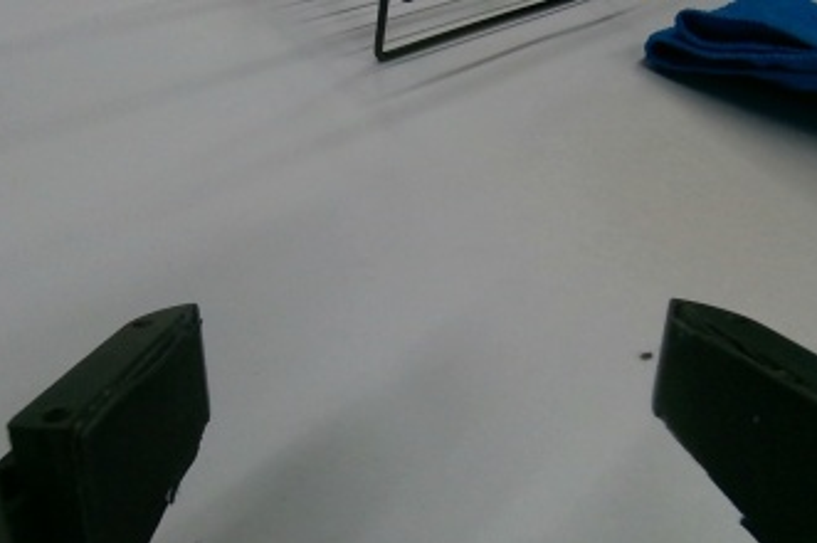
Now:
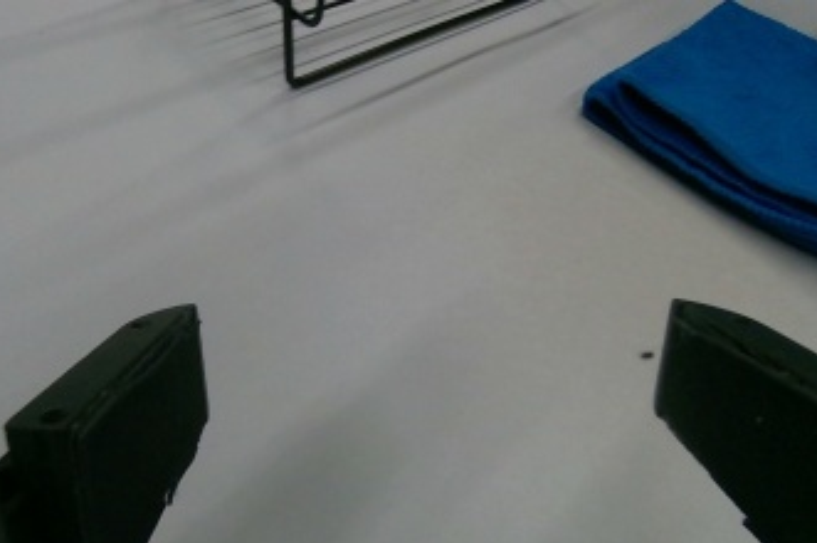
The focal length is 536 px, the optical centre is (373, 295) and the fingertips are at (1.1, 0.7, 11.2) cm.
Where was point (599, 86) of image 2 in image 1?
[663, 31]
